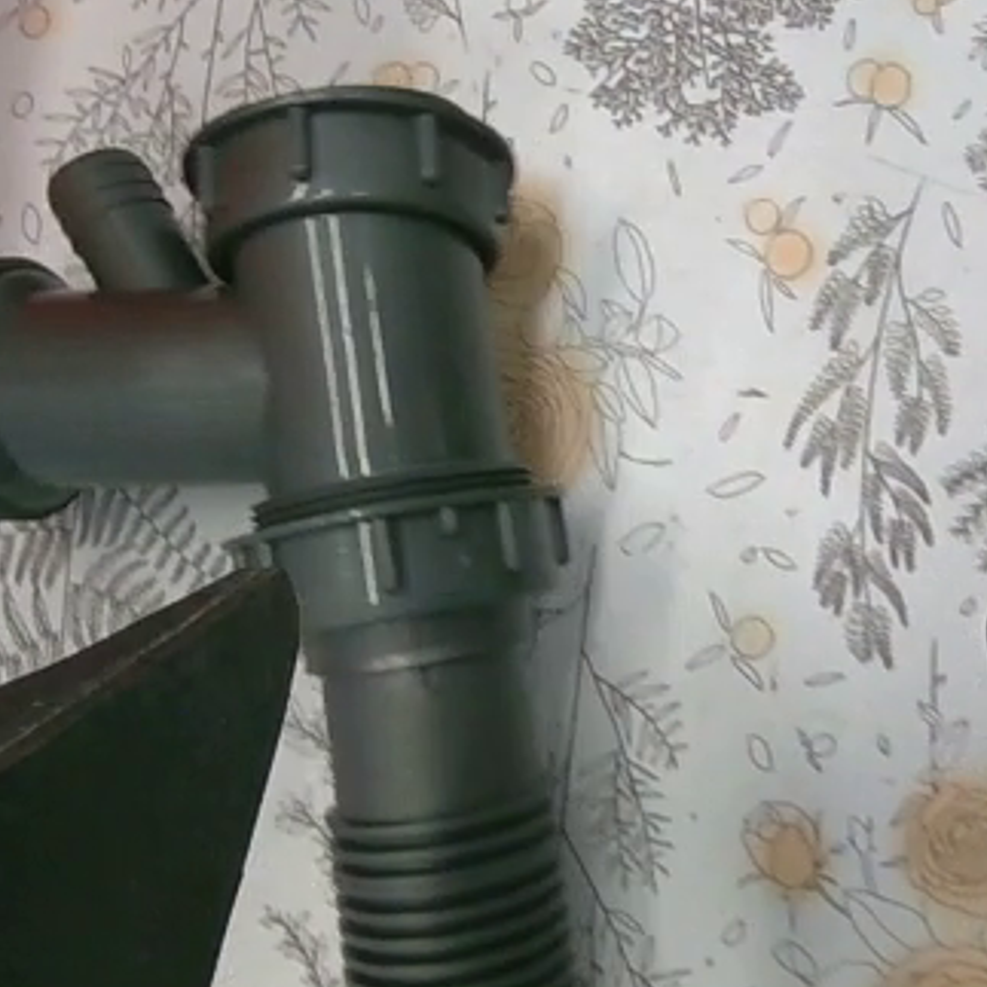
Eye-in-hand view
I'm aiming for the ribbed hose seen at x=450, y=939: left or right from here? left
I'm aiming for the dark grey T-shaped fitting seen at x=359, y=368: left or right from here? left
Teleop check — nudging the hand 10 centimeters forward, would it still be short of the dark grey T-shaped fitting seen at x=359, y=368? Nope
